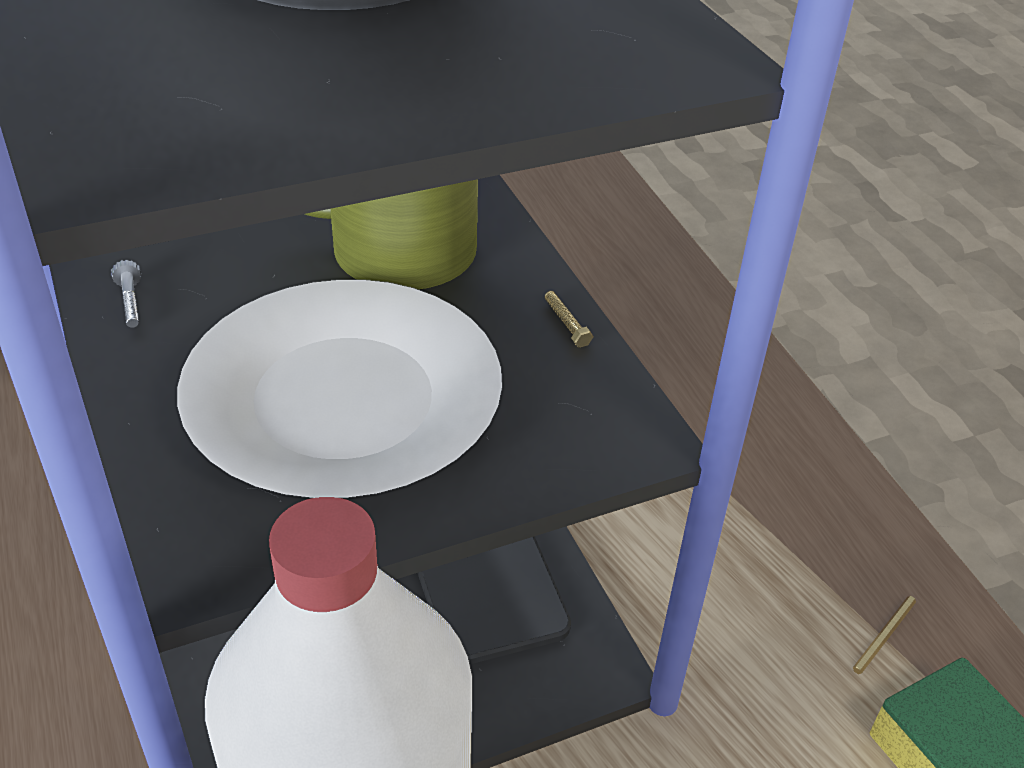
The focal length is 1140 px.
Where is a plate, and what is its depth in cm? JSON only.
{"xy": [339, 388], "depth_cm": 53.3}
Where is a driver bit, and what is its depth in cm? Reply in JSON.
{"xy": [884, 635], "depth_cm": 67.8}
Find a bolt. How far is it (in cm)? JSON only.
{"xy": [568, 319], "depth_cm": 57.1}
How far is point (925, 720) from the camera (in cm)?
60.3
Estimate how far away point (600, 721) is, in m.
0.63
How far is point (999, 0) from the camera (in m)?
2.95
